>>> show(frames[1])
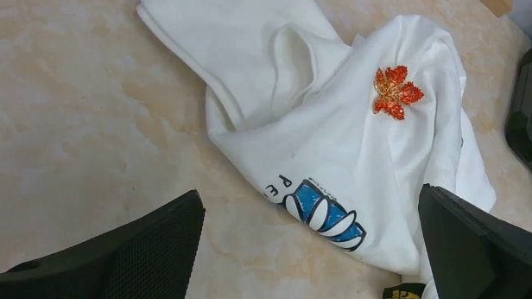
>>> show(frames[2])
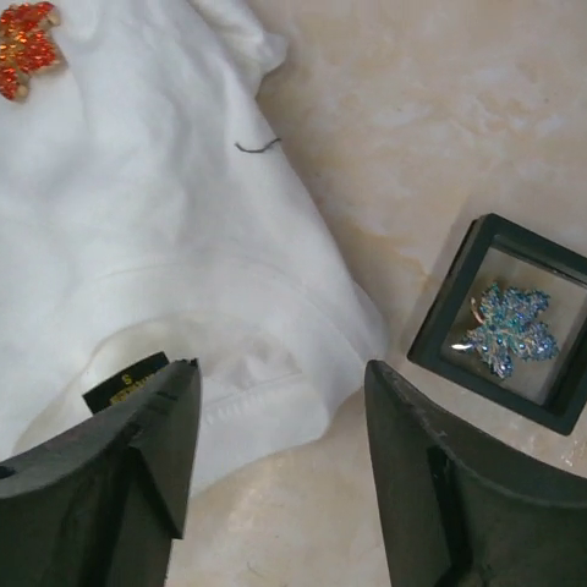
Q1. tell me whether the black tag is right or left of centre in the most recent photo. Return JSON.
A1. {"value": "left"}

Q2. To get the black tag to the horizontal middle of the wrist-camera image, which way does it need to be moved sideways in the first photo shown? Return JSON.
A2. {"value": "left"}

